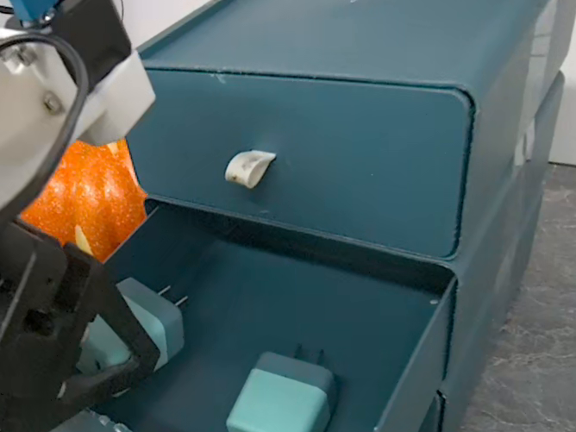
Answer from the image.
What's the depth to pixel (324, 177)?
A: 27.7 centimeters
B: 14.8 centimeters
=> A: 27.7 centimeters
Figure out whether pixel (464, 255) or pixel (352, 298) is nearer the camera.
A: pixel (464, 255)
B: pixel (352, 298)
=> A: pixel (464, 255)
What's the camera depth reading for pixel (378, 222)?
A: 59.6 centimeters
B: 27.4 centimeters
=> B: 27.4 centimeters
